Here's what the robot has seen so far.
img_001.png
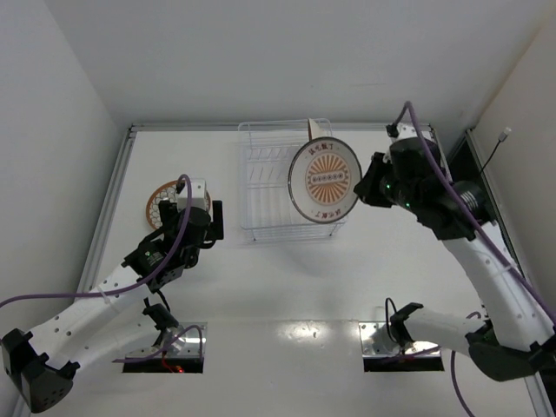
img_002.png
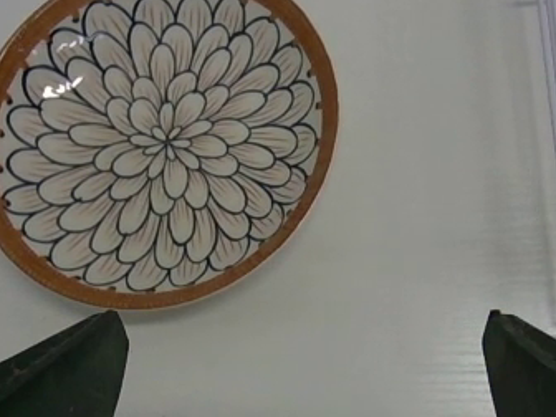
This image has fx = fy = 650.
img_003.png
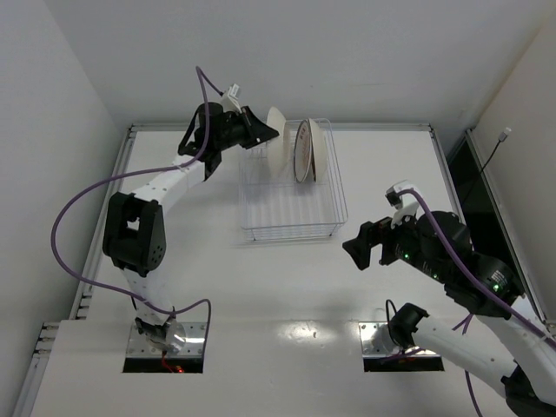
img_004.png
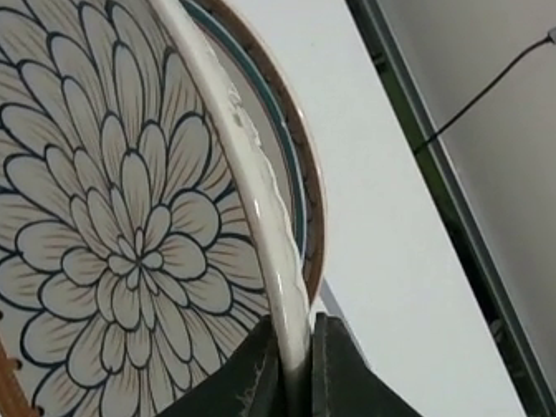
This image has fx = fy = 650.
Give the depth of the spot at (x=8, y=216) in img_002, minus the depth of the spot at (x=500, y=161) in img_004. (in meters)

-0.568 m

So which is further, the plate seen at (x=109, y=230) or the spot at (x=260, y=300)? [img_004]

The plate seen at (x=109, y=230)

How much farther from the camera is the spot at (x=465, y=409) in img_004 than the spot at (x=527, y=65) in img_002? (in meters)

0.292 m

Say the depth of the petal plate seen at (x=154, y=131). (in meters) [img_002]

0.384 m

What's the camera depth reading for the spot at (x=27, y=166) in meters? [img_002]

0.378 m

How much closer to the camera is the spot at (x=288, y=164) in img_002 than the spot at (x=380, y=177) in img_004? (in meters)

0.326 m

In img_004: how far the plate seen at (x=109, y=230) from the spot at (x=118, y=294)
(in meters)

0.021 m

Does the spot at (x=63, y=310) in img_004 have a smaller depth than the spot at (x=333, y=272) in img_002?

Yes

